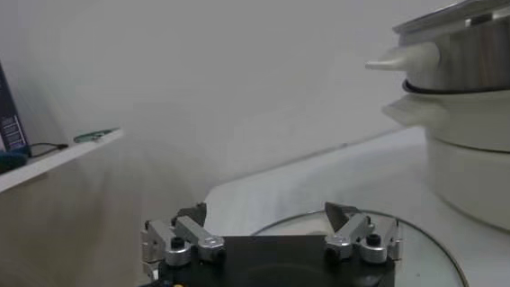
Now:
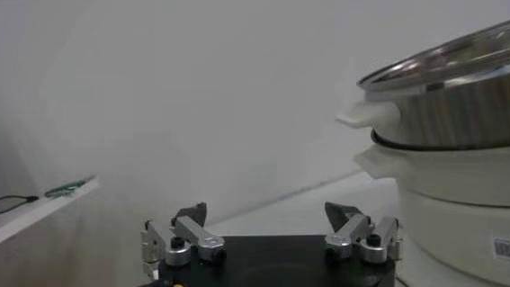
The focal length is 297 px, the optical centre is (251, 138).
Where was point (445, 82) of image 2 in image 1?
[494, 12]
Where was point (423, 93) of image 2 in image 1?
[467, 27]
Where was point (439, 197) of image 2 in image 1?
[472, 146]
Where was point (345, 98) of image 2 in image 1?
[375, 56]
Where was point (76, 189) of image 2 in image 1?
[102, 136]
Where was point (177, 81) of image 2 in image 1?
[201, 34]
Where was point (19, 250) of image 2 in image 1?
[51, 195]
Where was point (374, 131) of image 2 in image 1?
[407, 81]
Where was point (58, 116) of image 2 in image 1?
[84, 68]
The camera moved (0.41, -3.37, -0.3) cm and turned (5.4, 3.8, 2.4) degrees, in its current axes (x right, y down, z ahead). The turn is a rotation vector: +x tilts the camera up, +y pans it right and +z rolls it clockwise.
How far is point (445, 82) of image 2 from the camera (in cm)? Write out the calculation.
Match in image 1: (494, 12)
Lens distortion: small
With the camera's turn undone = (494, 12) rotated by (-5.4, -3.8, -2.4) degrees = (451, 40)
Parallax in y = 40 - 82 = -42 px
Pixels from centre = 40 - 138 = -98 px
Depth = (focal length · move down - pixels from centre · move ahead) / parallax = (297 · (-3.37) - (-98) · (-0.3)) / (-42) = (-1000.89 - 29.4) / (-42) = -1030.29 / (-42) = 24.5 cm
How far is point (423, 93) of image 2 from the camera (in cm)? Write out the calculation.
Match in image 1: (467, 27)
Lens distortion: small
With the camera's turn undone = (467, 27) rotated by (-5.4, -3.8, -2.4) degrees = (429, 54)
Parallax in y = 54 - 93 = -39 px
Pixels from centre = 54 - 138 = -84 px
Depth = (focal length · move down - pixels from centre · move ahead) / parallax = (297 · (-3.37) - (-84) · (-0.3)) / (-39) = (-1000.89 - 25.2) / (-39) = -1026.09 / (-39) = 26.3 cm
